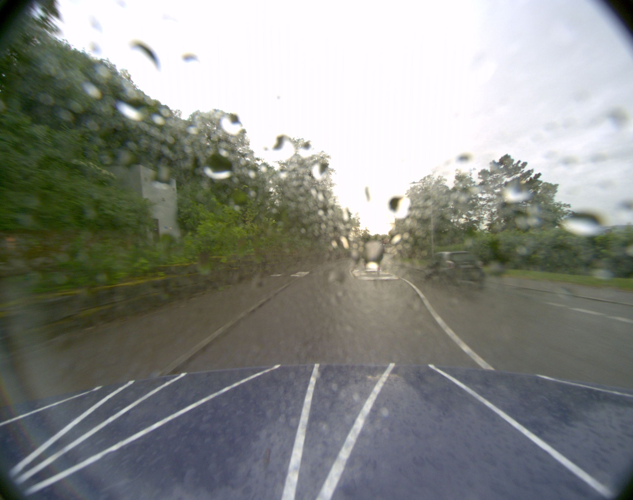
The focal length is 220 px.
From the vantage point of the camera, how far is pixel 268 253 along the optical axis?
17928mm

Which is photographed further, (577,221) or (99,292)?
(577,221)

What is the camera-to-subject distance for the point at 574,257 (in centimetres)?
1336

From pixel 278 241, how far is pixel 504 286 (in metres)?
17.7

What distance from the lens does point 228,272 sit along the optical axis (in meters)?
10.6

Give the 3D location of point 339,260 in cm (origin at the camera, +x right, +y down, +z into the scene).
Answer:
(418, 160, 4264)

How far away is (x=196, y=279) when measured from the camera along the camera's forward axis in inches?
315

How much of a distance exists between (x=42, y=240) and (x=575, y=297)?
57.6ft

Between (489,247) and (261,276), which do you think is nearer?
(261,276)

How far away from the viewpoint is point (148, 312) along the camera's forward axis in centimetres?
562

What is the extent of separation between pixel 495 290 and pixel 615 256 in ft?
26.2

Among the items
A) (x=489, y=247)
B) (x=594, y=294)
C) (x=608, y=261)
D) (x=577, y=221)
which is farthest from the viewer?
(x=577, y=221)

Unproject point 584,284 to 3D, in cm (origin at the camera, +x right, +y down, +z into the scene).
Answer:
(1009, 122, 840)

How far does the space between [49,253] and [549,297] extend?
16.9m

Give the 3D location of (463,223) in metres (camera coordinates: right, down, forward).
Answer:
(29.86, -5.87, 45.52)

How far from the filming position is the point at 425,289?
383 inches

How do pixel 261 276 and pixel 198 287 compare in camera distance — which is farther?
pixel 261 276

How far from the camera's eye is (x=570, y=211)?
147ft

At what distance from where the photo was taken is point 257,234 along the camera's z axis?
19.4 m

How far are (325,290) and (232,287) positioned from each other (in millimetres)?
4432

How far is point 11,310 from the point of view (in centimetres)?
385

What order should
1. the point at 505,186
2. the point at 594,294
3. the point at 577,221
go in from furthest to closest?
1. the point at 577,221
2. the point at 505,186
3. the point at 594,294

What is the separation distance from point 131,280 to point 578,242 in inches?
837
